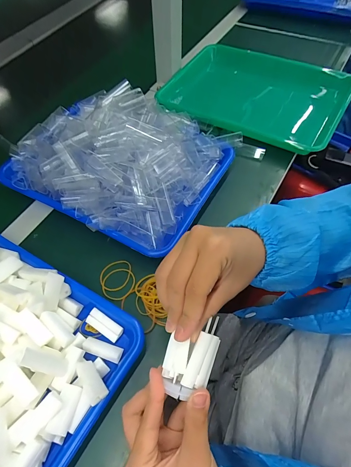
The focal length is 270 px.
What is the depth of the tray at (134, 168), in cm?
43.0
